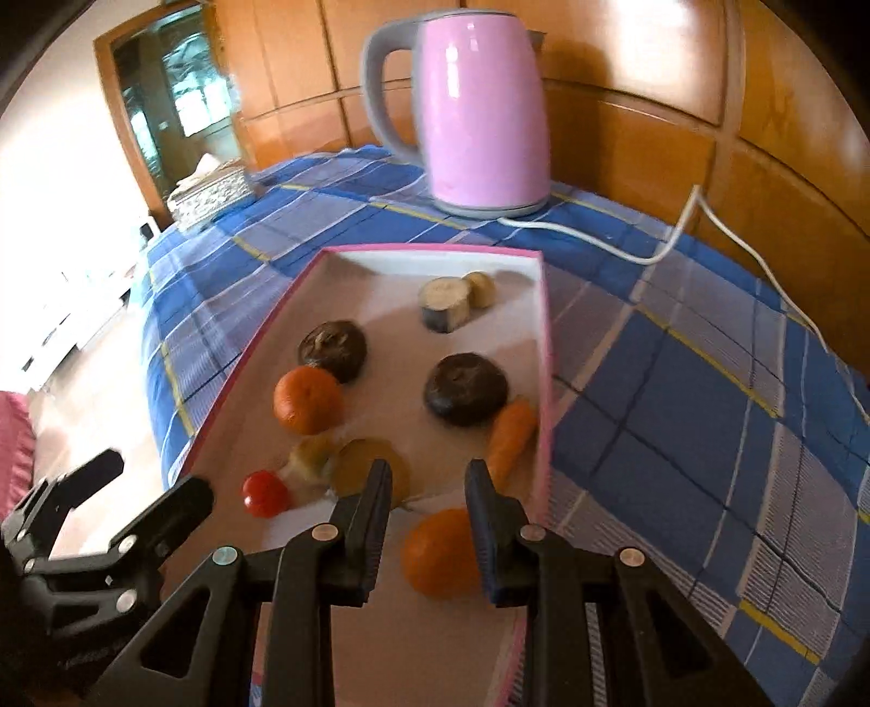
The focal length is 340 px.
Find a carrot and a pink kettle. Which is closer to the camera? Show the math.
Carrot: pixel (515, 423), depth ~ 15.7 cm
Pink kettle: pixel (503, 175), depth ~ 28.4 cm
Compare the depths: 15.7 < 28.4
Closer: carrot
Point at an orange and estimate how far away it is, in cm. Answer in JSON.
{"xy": [306, 401], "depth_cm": 16.3}
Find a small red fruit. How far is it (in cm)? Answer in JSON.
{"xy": [264, 492], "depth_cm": 14.5}
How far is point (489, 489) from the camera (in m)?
0.098
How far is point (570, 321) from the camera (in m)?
0.223
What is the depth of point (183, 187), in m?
0.426
